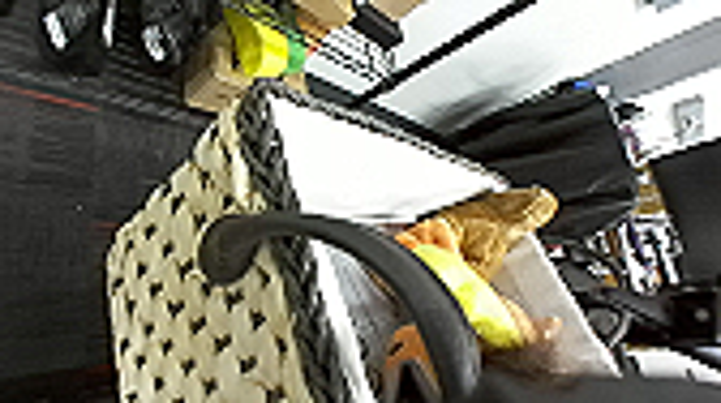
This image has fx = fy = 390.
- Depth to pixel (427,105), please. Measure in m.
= 1.83
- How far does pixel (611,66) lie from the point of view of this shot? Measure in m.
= 1.70
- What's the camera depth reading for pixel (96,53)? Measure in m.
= 0.72
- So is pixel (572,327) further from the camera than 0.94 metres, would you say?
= no
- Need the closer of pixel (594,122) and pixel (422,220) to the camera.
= pixel (422,220)
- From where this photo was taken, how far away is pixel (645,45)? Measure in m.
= 1.58
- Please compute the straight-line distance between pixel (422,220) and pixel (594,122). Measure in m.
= 1.26
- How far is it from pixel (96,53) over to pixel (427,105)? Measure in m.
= 1.41
